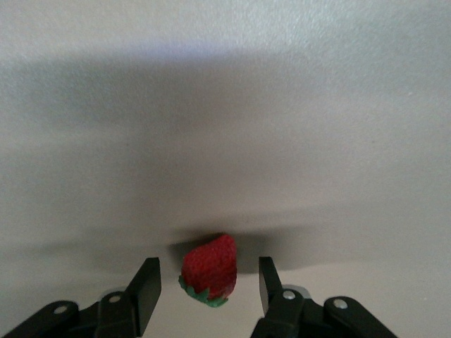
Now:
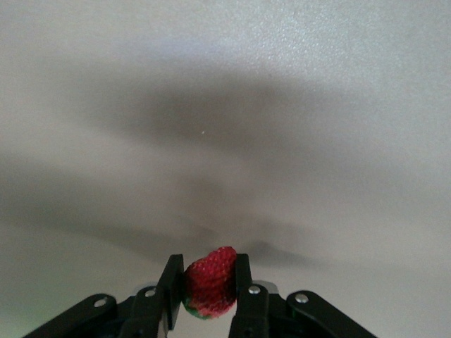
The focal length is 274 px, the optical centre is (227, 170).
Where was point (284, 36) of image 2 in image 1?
out of view
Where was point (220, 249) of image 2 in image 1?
moved
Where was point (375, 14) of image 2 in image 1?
out of view
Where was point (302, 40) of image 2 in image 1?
out of view
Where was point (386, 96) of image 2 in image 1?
out of view
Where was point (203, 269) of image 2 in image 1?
moved
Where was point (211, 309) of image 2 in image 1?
moved
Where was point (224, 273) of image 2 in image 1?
moved
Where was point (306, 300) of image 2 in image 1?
on the gripper
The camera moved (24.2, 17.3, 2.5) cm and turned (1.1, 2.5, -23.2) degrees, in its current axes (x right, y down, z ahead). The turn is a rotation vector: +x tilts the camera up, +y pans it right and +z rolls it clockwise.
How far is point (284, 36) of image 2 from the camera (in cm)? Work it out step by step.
Match in image 1: out of view, so can't triangulate
Depth ~ 13.1 cm
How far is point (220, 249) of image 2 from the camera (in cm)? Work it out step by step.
Match in image 1: it moved, so can't triangulate
Depth ~ 15.1 cm
